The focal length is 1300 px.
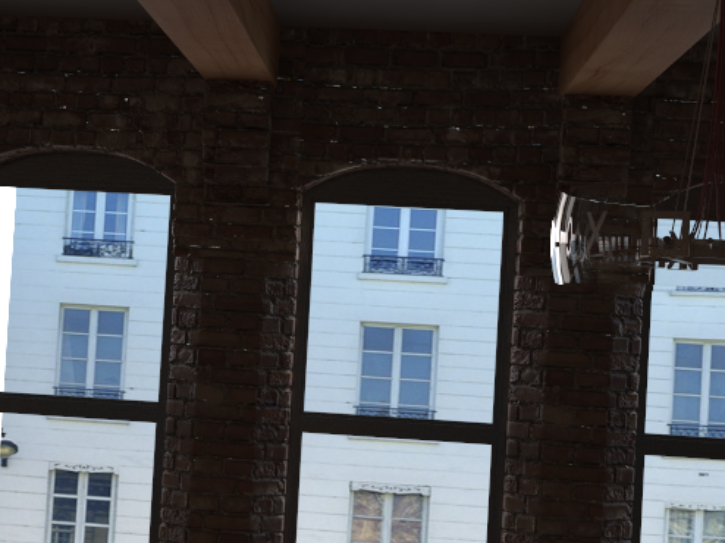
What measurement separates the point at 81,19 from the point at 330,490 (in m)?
2.31

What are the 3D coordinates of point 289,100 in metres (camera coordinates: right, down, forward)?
(-0.31, -0.72, 5.50)

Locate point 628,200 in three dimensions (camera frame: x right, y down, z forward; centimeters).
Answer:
(62, -17, 309)

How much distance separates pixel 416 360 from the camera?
18.7 feet

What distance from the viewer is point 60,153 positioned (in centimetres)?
572

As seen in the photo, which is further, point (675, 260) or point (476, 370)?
point (476, 370)

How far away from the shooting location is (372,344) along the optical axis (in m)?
5.70

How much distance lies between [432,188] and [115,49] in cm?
149

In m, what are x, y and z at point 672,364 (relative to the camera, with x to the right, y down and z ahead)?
(1.33, 0.40, 5.66)

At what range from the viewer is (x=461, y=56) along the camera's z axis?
5.48 meters

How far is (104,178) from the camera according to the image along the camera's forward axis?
225 inches

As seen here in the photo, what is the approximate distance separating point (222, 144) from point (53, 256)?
1.01m

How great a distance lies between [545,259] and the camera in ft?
18.0

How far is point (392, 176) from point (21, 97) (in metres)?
1.64

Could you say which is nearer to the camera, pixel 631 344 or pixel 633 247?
pixel 633 247

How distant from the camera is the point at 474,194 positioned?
5665 mm

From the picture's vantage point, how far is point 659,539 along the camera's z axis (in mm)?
5620

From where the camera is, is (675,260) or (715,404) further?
(715,404)

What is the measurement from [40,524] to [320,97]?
225 cm

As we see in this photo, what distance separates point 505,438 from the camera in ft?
18.5

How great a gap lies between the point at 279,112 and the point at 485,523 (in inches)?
77.6
